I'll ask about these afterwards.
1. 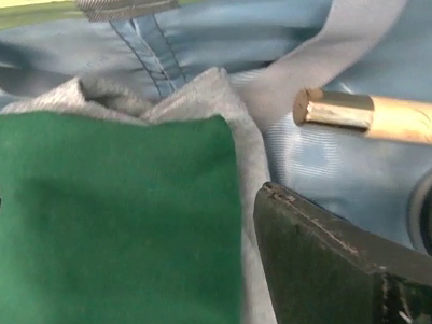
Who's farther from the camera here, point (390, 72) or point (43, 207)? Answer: point (390, 72)
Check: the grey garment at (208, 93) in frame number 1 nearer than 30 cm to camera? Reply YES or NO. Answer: YES.
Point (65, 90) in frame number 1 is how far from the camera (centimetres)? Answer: 16.7
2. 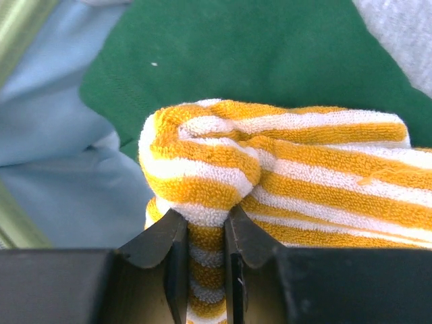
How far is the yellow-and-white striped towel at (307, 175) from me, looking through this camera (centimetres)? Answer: 13.3
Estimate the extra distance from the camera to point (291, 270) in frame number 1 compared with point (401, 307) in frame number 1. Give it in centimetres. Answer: 4.5
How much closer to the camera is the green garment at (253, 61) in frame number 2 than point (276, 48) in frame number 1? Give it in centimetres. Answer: 3.6
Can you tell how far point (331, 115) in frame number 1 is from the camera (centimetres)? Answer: 20.9
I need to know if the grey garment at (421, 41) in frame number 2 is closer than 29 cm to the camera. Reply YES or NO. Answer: YES.
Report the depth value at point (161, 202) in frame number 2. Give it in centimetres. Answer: 12.0
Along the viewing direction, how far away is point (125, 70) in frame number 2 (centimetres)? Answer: 17.0
